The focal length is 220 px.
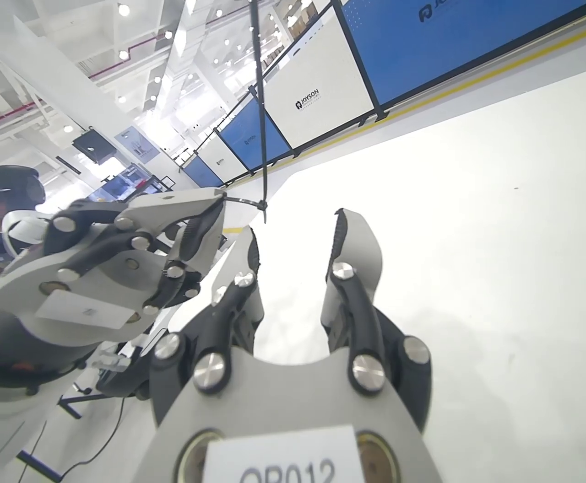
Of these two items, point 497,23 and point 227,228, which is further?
point 227,228

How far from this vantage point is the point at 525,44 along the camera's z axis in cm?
144.2

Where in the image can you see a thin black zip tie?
(261, 138)

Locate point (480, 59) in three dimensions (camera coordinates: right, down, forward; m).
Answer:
(1.436, -1.339, 1.606)

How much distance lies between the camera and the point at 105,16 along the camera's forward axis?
4197 mm

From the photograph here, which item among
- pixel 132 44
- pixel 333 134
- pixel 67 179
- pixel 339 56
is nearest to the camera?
pixel 339 56

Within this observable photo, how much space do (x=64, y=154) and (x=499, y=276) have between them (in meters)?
6.502

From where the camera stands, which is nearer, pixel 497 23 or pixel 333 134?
pixel 497 23

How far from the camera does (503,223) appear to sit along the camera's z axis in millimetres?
207

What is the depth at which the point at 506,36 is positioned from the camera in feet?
4.753

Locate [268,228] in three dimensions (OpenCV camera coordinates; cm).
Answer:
(-6.4, -0.7, 51.4)

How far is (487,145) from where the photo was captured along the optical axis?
284 millimetres

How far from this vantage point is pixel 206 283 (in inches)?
19.95

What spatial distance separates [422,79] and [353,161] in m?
2.051

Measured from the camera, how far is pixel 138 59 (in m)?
4.880

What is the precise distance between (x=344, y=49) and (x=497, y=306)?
2.453 metres

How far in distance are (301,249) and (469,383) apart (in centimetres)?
26.8

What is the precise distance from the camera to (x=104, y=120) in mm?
3878
